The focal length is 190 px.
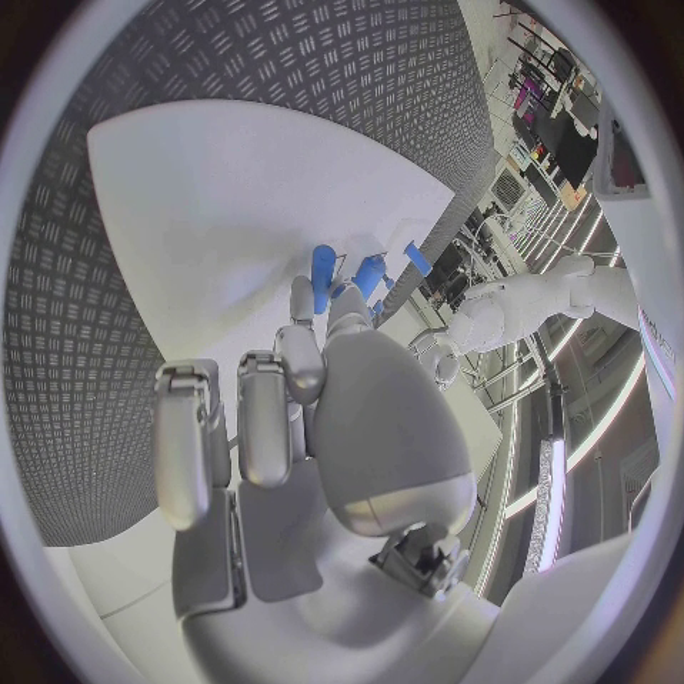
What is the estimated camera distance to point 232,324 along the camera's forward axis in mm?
122

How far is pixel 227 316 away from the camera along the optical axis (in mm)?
113

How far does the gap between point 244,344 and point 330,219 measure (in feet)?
0.34

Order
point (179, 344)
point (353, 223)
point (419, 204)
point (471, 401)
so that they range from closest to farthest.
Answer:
1. point (179, 344)
2. point (353, 223)
3. point (419, 204)
4. point (471, 401)

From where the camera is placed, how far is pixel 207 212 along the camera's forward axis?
0.06 m

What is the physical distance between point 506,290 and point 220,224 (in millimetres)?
492

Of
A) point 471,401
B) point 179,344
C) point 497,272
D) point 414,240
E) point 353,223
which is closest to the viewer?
point 179,344

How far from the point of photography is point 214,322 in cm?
10.8

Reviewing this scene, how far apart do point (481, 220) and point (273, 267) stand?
79.9 centimetres

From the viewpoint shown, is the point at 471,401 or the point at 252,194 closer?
the point at 252,194

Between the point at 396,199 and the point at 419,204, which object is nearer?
the point at 396,199

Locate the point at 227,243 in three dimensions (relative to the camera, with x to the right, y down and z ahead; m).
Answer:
(-0.056, -0.039, 0.080)

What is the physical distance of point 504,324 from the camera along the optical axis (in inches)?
12.88

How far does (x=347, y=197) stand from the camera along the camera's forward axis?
11.4cm

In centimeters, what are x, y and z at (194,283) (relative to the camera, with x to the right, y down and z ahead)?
(-7.6, -2.4, 8.0)

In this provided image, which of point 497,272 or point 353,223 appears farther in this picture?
point 497,272

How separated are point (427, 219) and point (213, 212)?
0.27 meters

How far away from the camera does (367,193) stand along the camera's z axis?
12.4 cm

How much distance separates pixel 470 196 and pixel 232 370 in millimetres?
532

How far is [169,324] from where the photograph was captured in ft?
0.27

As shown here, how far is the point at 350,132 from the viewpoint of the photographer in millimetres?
81

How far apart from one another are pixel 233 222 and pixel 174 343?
0.07 meters

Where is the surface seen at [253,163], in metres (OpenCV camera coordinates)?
(-0.037, -0.061, 0.063)
